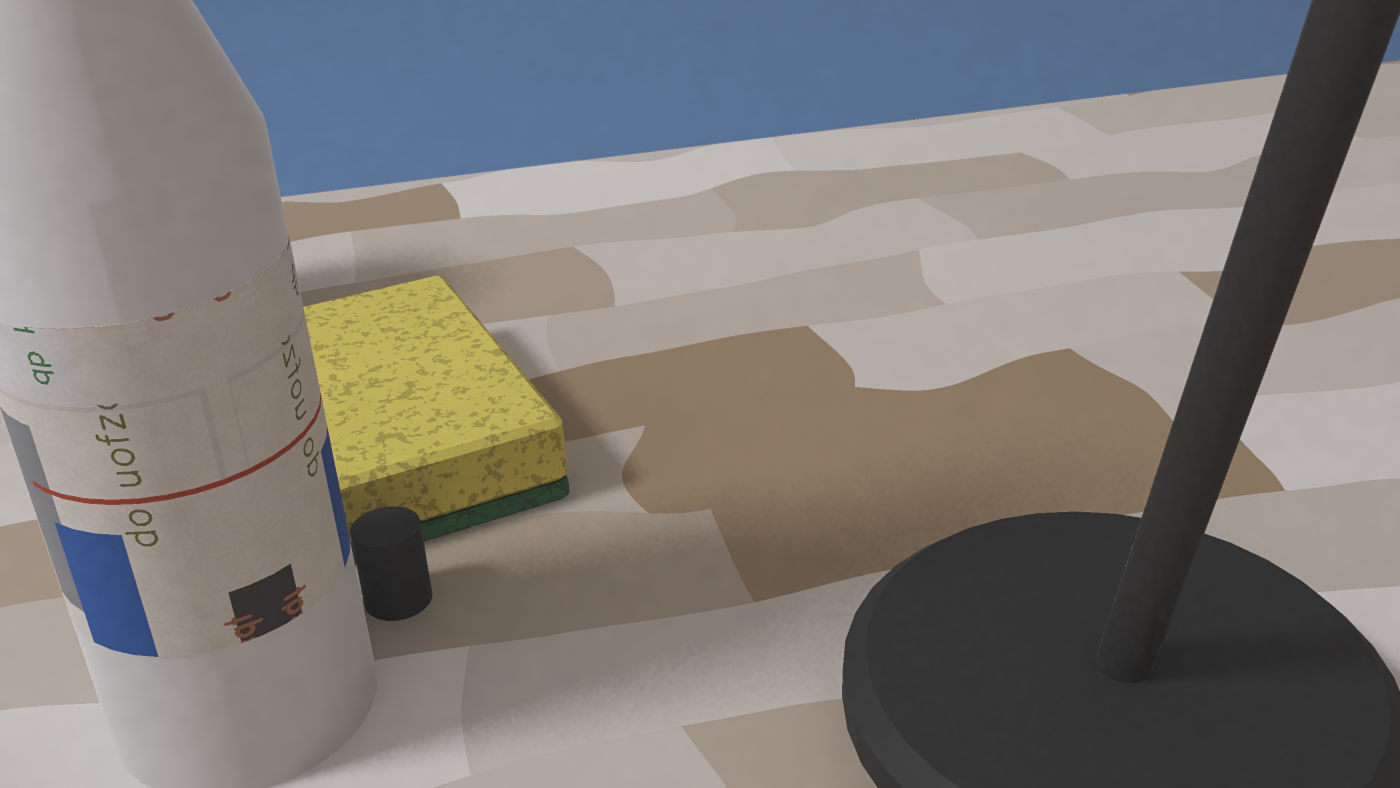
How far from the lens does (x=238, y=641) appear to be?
0.287 meters

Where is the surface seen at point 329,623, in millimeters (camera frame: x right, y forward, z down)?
(-80, 304, 50)

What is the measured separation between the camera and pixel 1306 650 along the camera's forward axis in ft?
1.005

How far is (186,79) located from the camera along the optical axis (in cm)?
24.4

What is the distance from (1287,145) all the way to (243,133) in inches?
6.98

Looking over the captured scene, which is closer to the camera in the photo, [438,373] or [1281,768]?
[1281,768]

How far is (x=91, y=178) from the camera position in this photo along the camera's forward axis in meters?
0.236

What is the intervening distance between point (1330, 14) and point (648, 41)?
295.5 cm

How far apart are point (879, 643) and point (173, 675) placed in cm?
15.0

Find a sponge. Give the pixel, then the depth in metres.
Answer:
[431,410], 0.392 metres

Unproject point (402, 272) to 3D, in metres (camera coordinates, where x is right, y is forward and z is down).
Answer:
(-0.112, 0.532, -0.046)

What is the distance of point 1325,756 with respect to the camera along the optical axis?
28.0 centimetres

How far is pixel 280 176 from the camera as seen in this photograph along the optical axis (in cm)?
244.7

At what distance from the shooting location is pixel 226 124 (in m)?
0.251

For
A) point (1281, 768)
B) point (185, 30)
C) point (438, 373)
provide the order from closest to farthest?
point (185, 30), point (1281, 768), point (438, 373)

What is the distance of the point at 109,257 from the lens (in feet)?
0.793

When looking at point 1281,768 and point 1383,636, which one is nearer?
point 1281,768

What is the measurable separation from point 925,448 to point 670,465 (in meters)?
0.075
